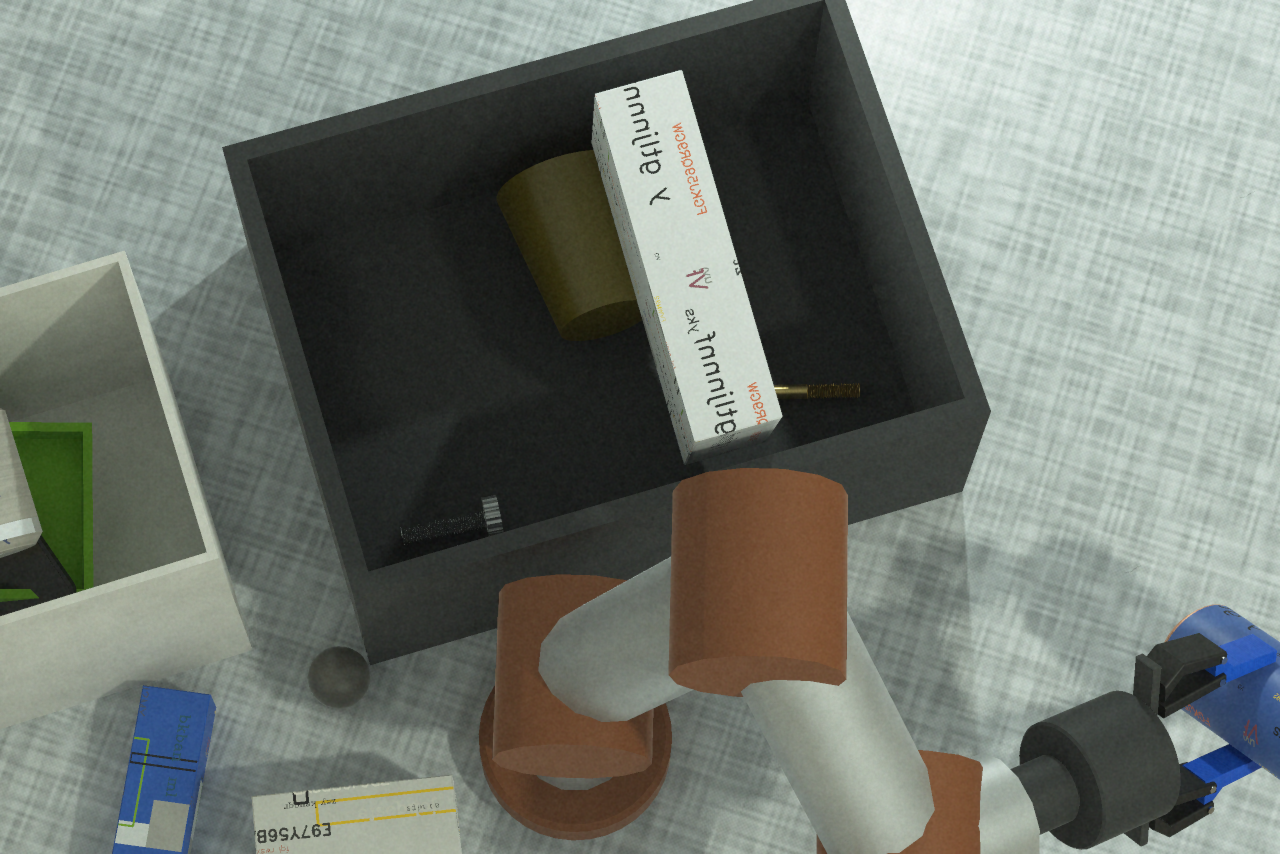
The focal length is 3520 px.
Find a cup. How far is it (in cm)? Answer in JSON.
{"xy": [571, 245], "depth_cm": 225.4}
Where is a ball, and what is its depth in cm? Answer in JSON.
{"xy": [339, 677], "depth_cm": 221.0}
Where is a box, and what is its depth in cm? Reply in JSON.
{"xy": [683, 268], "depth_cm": 209.8}
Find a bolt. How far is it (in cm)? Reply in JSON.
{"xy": [816, 391], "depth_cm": 229.9}
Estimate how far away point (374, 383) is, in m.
2.307
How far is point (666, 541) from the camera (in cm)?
218.7
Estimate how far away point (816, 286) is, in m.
2.332
